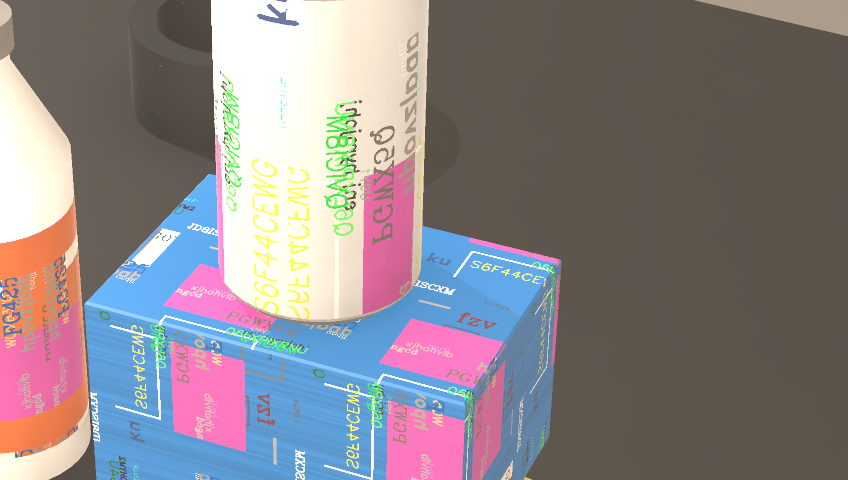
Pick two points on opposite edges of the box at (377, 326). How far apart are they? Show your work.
True size ≈ 15.7 cm
Endpoints: (86, 326), (556, 326)
Size in pixels = 556 − 86 = 470 px
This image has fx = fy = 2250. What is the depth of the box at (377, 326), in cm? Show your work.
Distance = focal length × true size / size in pixels = 2250 × 15.7 / 470 = 75.2 cm
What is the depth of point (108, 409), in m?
0.741
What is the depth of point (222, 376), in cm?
71.4
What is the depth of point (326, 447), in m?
0.712
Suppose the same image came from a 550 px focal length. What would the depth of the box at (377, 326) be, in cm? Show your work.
Distance = focal length × true size / size in pixels = 550 × 15.7 / 470 = 18.4 cm
